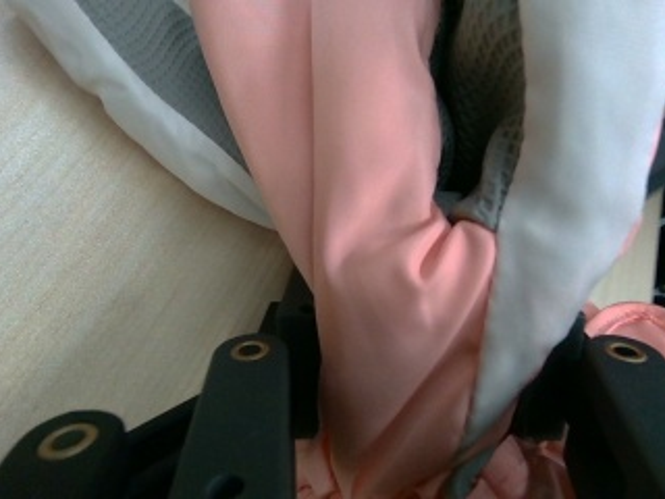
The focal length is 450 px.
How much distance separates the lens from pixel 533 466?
0.077 meters

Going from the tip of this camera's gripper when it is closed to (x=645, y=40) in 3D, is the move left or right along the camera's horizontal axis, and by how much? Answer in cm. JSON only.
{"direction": "right", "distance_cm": 1.8}

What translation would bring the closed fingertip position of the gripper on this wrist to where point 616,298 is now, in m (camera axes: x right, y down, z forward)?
(0.100, 0.014, 0.069)

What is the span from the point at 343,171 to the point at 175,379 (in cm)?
6.5

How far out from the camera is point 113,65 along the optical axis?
0.262ft

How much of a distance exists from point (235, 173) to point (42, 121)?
0.050 meters

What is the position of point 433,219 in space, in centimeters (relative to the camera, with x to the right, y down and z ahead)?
(1.5, -0.4, 6.5)

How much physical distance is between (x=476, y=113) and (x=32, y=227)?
91mm

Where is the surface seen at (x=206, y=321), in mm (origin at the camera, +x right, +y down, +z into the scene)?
(-29, 17, 107)

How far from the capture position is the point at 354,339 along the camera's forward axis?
2.67 inches

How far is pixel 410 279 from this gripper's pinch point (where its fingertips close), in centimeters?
4.9

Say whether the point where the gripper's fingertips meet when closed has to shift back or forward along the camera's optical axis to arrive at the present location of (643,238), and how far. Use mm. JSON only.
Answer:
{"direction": "forward", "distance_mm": 91}

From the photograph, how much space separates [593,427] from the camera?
0.064 meters

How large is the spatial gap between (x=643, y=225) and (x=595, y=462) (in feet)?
0.604

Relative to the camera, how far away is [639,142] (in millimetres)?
55

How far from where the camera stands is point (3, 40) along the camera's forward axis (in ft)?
0.340

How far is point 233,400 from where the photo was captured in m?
0.061

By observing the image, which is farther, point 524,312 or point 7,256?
point 7,256

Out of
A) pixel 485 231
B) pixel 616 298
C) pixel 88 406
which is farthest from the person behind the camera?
pixel 616 298

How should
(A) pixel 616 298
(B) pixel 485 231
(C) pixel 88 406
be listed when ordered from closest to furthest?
(B) pixel 485 231 → (C) pixel 88 406 → (A) pixel 616 298

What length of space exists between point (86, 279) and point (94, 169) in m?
0.025

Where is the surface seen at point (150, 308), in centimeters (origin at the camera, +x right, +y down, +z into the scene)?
(-4.0, 1.3, 10.2)

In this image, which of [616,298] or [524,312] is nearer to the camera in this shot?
[524,312]

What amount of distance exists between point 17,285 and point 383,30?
8.5 cm

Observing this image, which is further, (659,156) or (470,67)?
(659,156)

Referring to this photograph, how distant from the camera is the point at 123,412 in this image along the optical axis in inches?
3.75

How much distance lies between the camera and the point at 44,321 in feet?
0.307
